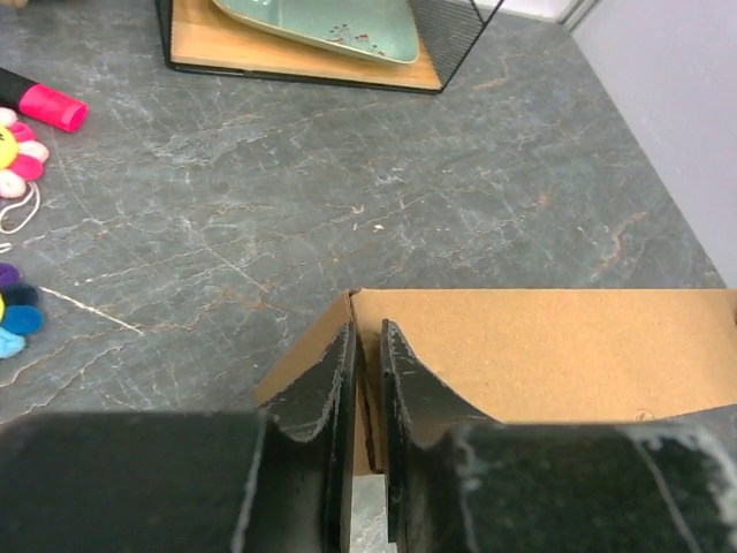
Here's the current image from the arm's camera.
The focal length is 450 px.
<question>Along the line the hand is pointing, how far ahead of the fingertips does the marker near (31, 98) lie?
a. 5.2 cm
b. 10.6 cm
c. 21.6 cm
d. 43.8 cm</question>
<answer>c</answer>
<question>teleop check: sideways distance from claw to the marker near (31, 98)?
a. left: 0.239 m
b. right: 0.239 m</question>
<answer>a</answer>
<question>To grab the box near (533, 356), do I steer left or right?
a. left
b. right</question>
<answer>b</answer>
